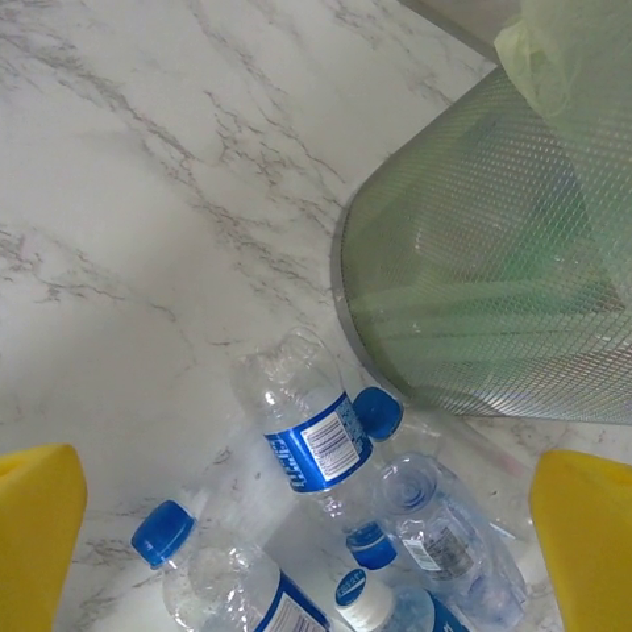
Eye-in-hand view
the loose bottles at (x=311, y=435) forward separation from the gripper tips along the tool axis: 15.2 centimeters
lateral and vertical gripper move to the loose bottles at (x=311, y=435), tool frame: right: 0.1 centimeters; down: 13.1 centimeters
